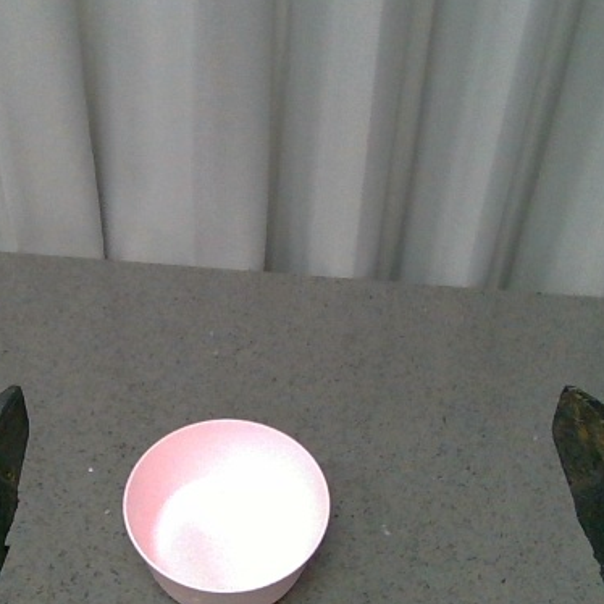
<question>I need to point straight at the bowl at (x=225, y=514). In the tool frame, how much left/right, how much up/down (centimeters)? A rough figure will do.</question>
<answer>Move the gripper 1 cm left and 29 cm down.</answer>
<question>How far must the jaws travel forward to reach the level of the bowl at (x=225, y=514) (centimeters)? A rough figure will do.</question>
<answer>That'd be 20 cm.</answer>
